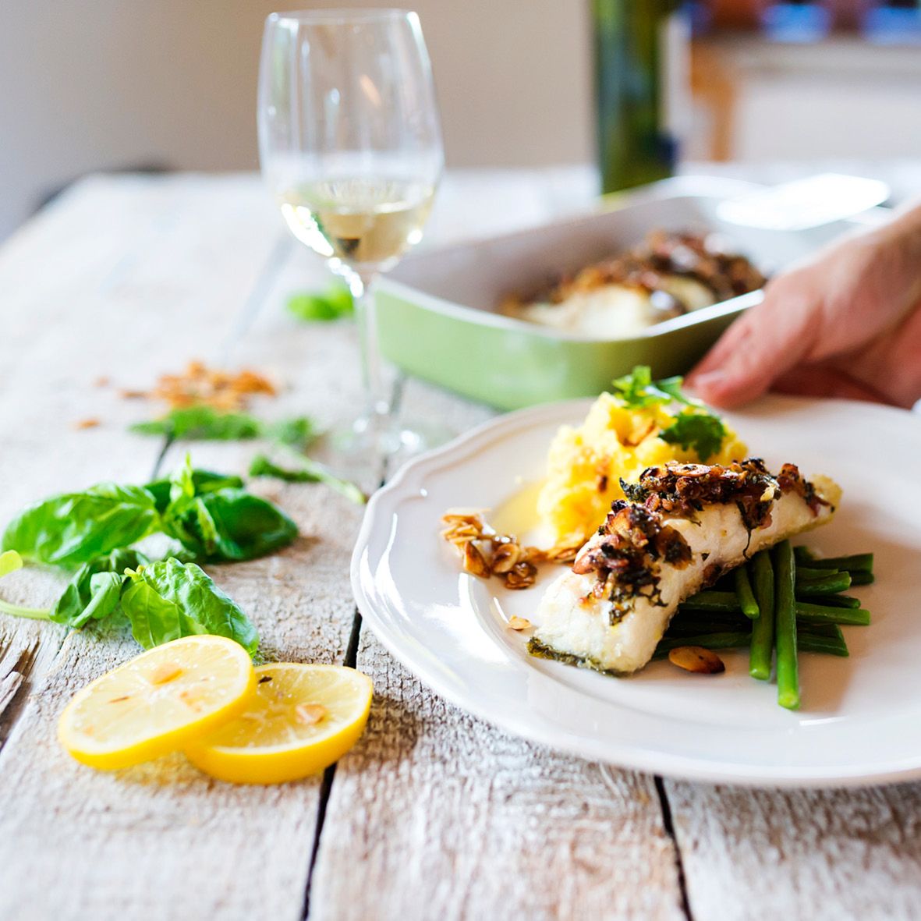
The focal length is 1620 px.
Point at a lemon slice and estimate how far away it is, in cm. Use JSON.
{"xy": [157, 702], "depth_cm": 53.5}
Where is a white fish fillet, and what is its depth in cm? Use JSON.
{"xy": [645, 618], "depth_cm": 54.8}
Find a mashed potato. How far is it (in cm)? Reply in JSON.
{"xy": [609, 462], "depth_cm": 64.5}
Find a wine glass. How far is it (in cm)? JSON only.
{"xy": [351, 157], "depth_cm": 71.5}
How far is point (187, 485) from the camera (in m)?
0.664
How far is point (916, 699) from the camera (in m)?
0.538
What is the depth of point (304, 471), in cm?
75.5
